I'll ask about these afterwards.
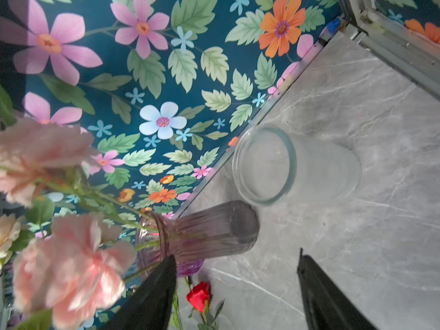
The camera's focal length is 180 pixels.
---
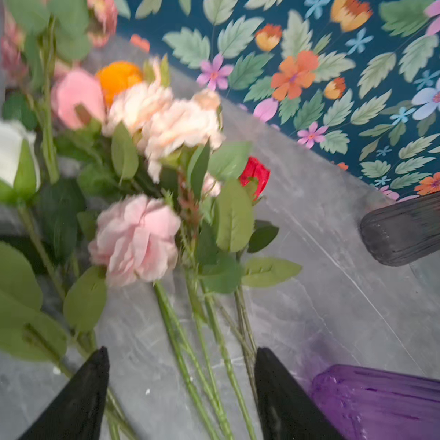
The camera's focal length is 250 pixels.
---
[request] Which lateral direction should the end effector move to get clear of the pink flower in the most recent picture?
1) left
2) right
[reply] 2
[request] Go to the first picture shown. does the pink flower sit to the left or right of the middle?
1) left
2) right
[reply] 1
